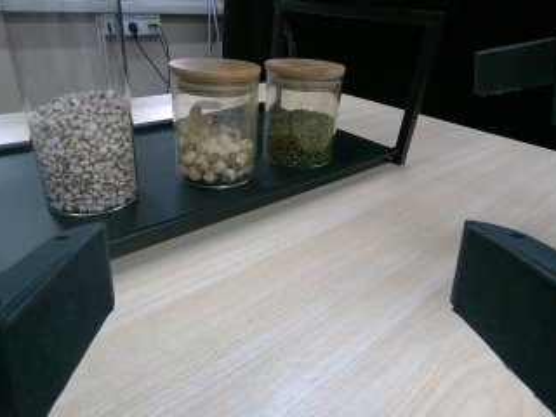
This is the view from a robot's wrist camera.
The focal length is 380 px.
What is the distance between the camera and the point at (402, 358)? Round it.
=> 17 centimeters.
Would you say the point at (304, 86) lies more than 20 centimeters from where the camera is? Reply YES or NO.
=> YES.
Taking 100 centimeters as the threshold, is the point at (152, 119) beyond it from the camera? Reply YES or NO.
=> NO.
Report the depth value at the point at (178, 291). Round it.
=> 20 centimeters.
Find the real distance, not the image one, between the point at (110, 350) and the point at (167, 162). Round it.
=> 21 centimeters.
